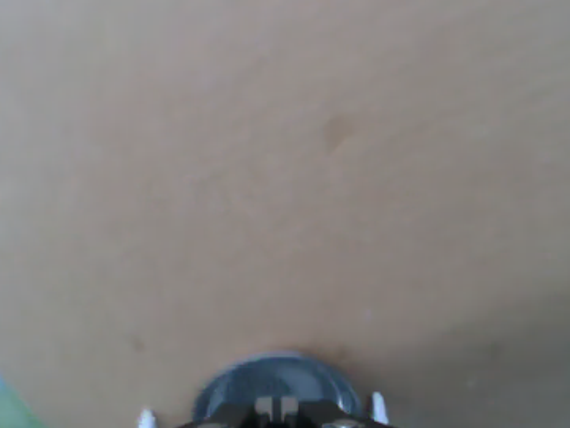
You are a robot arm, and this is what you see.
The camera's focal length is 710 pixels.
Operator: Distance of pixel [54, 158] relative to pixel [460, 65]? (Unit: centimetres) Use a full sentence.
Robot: As the crow flies, pixel [460, 65] to pixel [54, 158] is 17.3 cm.
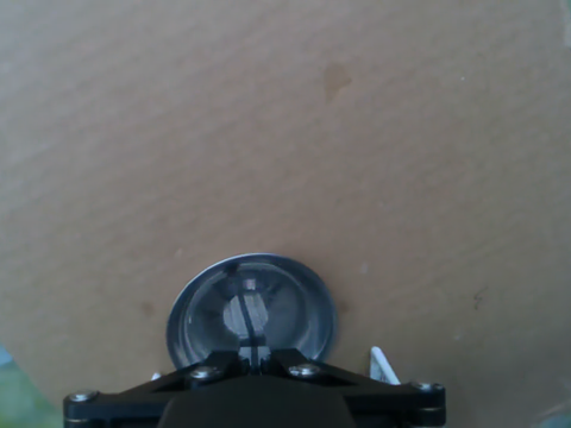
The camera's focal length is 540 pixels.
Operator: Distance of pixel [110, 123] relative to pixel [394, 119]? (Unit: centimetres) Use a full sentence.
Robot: As the crow flies, pixel [394, 119] to pixel [110, 123] is 12.0 cm.
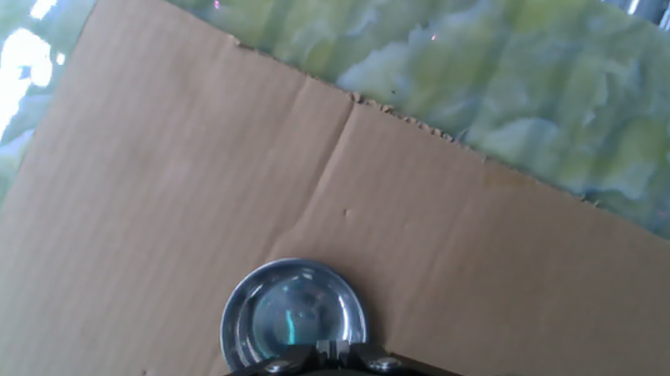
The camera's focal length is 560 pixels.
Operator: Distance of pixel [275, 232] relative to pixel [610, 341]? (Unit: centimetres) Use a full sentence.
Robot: As the crow flies, pixel [610, 341] to pixel [275, 232] is 19.2 cm.
